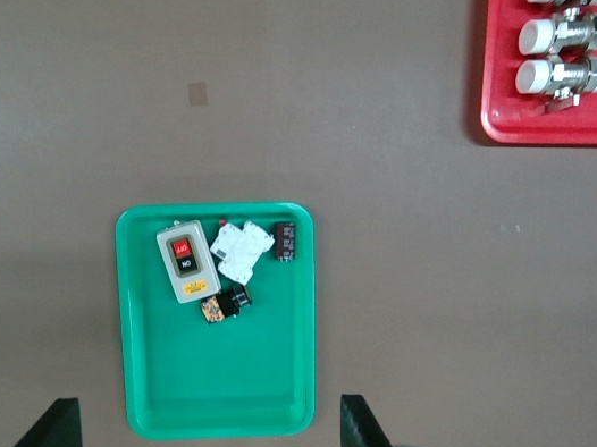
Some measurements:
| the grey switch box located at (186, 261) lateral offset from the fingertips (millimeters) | left by 60 |
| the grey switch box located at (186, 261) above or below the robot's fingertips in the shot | above |
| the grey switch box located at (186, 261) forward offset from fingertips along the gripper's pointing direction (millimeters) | 404 |
